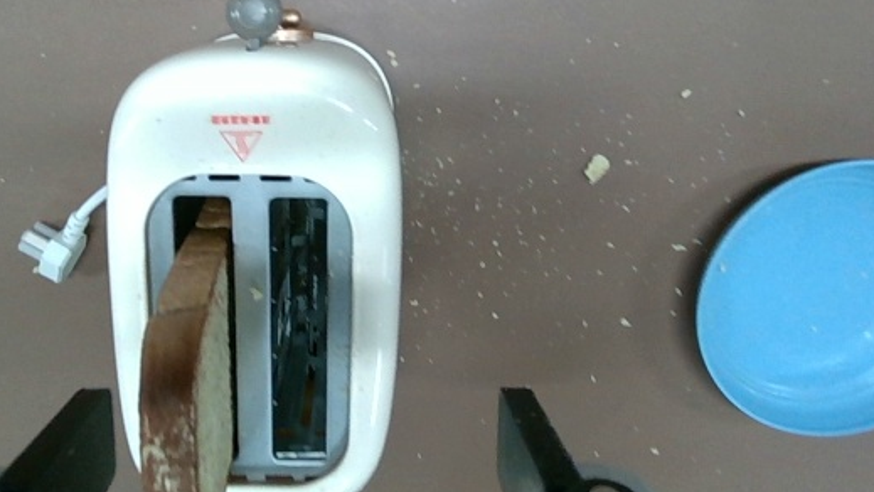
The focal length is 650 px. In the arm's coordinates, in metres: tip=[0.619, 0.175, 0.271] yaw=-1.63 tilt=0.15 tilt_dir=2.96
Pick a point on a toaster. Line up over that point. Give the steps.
Toaster: at (266, 118)
Spot straight below the gripper: (330, 233)
Gap right in the picture ≈ -0.024 m
Gap up in the picture ≈ 0.052 m
Picture right, in the arm's axes = (cos(yaw), sin(yaw)) = (cos(-1.63), sin(-1.63)) = (-0.059, -0.998)
Picture up, in the arm's axes = (-sin(yaw), cos(yaw)) = (0.998, -0.059)
Move = gap right × picture right + gap up × picture up = -0.024 × (-0.059, -0.998) + 0.052 × (0.998, -0.059) = (0.053, 0.021) m
Goal = tip + move = (0.619, 0.175) + (0.053, 0.021) = (0.672, 0.196) m
Distance to move = √(0.053² + 0.021²) = 0.057 m
Already lined up (within 0.02 m)? 0.057 ≥ 0.02, so no
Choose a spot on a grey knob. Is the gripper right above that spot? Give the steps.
Grey knob: at (255, 9)
Spot straight below the gripper: (330, 233)
Gap right in the picture ≈ -0.030 m
Gap up in the picture ≈ 0.095 m
Picture right, in the arm's axes = (cos(yaw), sin(yaw)) = (cos(-1.63), sin(-1.63)) = (-0.059, -0.998)
Picture up, in the arm's axes = (-sin(yaw), cos(yaw)) = (0.998, -0.059)
Move = gap right × picture right + gap up × picture up = -0.030 × (-0.059, -0.998) + 0.095 × (0.998, -0.059) = (0.097, 0.024) m
Goal = tip + move = (0.619, 0.175) + (0.097, 0.024) = (0.716, 0.199) m
Distance to move = √(0.097² + 0.024²) = 0.100 m
Lined up (within 0.02 m)? 0.100 ≥ 0.02, so no
